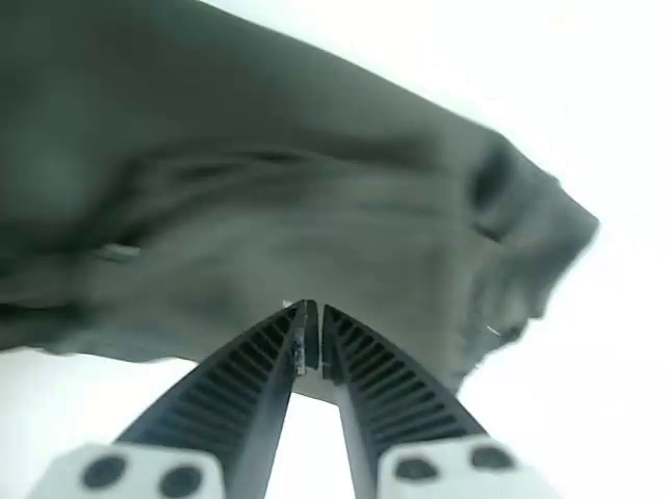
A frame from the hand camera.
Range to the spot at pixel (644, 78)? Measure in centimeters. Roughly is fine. Approximately 16 cm.
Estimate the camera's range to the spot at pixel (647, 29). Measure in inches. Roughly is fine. Approximately 6 in.
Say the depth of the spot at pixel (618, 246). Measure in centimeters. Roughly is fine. Approximately 18 cm.
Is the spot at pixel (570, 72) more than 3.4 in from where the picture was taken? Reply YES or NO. YES.
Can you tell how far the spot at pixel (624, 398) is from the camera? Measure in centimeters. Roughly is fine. Approximately 21 cm.
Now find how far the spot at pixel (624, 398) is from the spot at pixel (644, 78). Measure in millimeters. Approximately 136 mm.
